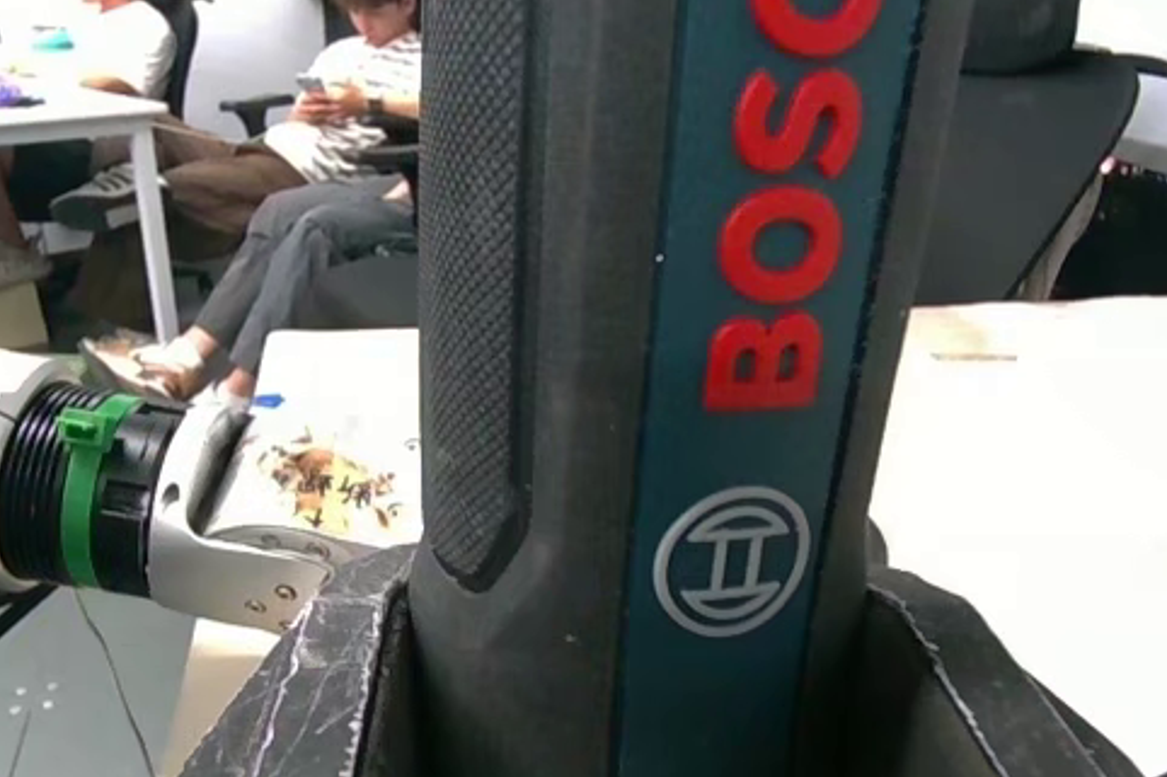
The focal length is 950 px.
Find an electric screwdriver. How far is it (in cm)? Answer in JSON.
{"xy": [688, 93], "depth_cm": 5.5}
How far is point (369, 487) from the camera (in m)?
0.25
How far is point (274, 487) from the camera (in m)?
0.25
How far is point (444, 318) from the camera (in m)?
0.06
